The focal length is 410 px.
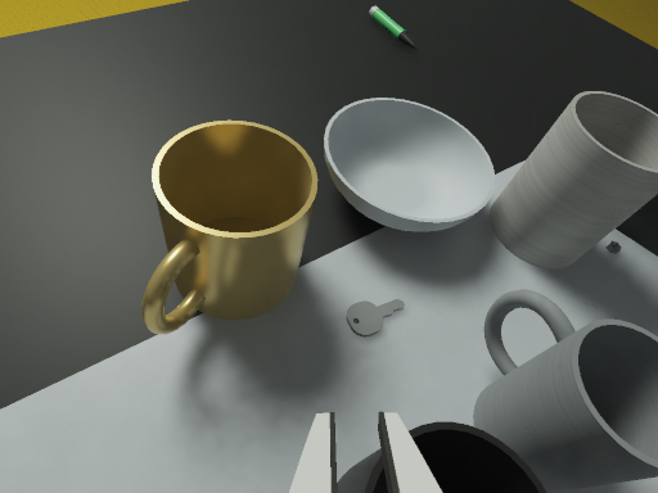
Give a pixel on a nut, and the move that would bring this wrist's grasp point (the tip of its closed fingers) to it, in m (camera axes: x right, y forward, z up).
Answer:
(613, 247), offset (0.237, 0.226, 0.054)

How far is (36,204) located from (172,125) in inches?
4.77

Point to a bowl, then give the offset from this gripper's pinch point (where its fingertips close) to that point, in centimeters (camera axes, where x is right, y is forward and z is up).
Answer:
(408, 164), offset (6.2, 23.9, 12.8)

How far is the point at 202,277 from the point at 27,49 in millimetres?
317

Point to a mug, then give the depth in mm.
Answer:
[560, 406], 182 mm

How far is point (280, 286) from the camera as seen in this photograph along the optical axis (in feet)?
0.82

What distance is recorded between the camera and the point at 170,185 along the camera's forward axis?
0.23 meters

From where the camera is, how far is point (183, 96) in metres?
0.37

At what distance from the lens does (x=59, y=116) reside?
13.08 inches

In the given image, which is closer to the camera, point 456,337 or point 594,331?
point 594,331

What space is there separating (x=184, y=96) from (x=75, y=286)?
202mm

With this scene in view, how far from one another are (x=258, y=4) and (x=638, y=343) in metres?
0.51

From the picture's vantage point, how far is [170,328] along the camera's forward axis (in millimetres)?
213

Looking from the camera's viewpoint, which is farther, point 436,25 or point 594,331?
point 436,25

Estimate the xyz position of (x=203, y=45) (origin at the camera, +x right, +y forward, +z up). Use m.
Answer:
(-0.129, 0.425, 0.207)

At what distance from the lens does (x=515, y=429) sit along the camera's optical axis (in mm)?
211

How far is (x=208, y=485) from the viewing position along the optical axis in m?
0.21

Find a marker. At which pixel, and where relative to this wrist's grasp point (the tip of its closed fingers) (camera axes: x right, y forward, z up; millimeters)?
(391, 26), offset (67, 372, 323)

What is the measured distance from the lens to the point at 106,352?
0.23 metres

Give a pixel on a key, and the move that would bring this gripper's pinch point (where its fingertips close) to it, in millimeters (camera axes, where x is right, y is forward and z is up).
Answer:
(370, 316), offset (19, 146, 8)

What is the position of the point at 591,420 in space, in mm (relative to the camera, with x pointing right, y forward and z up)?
(107, 168, -71)
